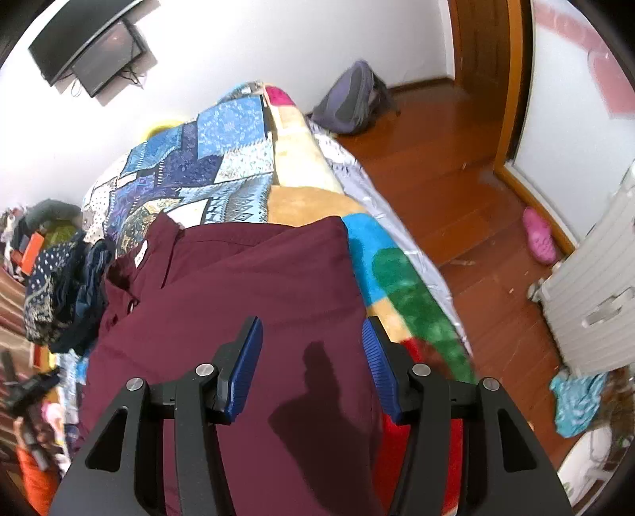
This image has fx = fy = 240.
What's the z-distance of the maroon shirt @ <246, 301> from the camera?
Answer: I'd say 20.0 cm.
From the camera's point of view, is point <439, 187> more than 70 cm away? (Y/N)
Answer: Y
Depth comparison between the bright fleece blanket @ <401, 286> and point <364, 103>: which is farther?
Answer: Farther: point <364, 103>
how far away is point <428, 217> from the camera in this shot
Answer: About 84.4 cm from the camera.
Where along the depth axis is point <251, 156>, counting from the camera?
Answer: Roughly 49.4 cm.
